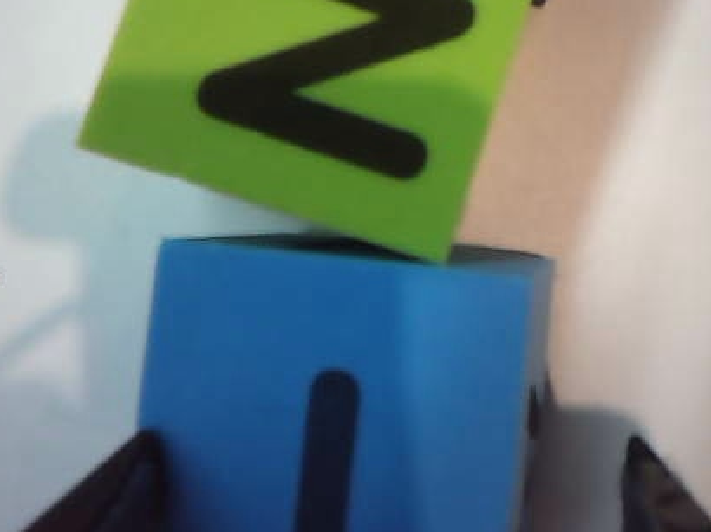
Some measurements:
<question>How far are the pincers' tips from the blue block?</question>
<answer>1.0 cm</answer>
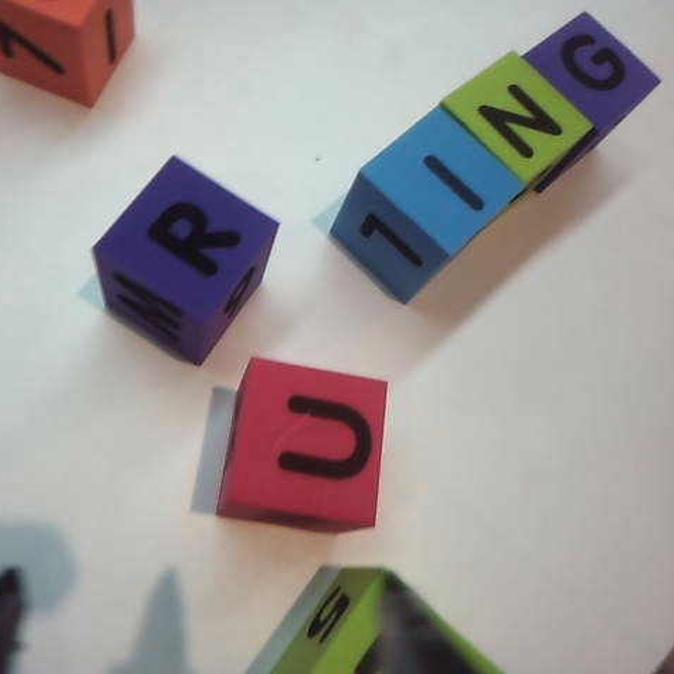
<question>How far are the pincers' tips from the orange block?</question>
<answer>25.5 cm</answer>
